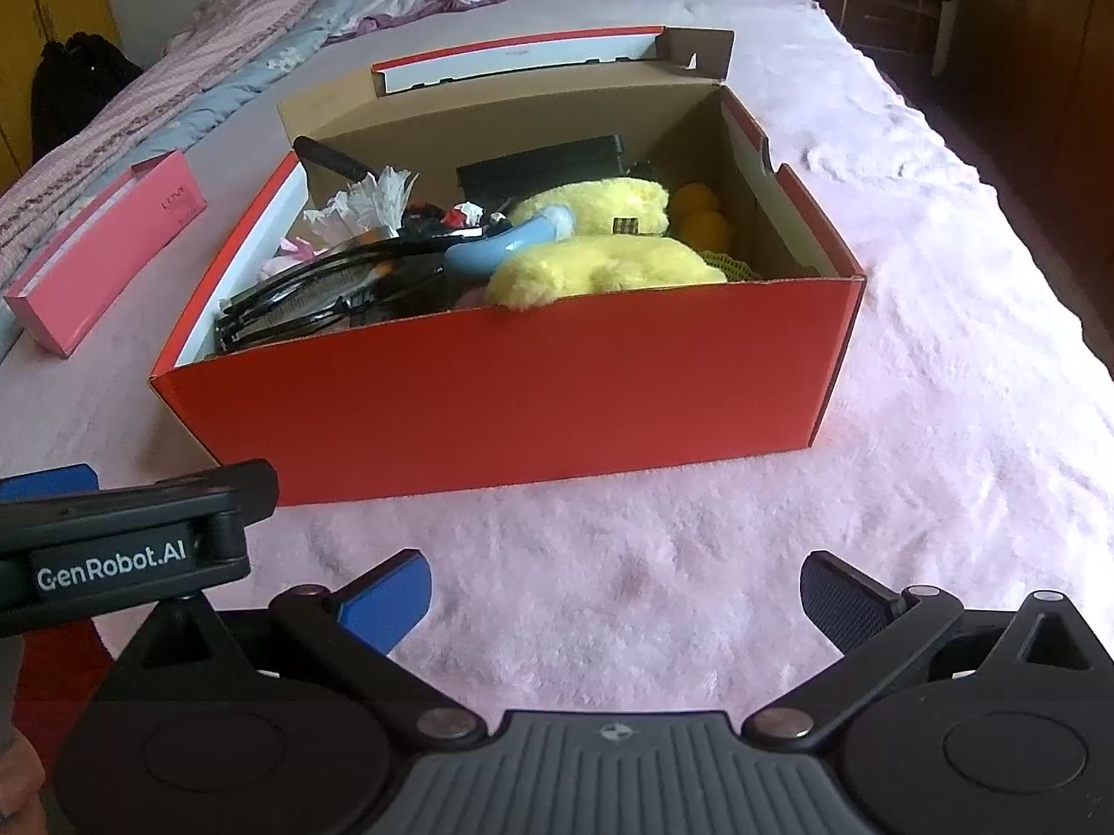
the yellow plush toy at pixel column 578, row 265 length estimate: 8.3 centimetres
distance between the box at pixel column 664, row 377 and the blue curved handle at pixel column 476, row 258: 9.9 centimetres
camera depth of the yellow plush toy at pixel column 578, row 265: 21.7 centimetres
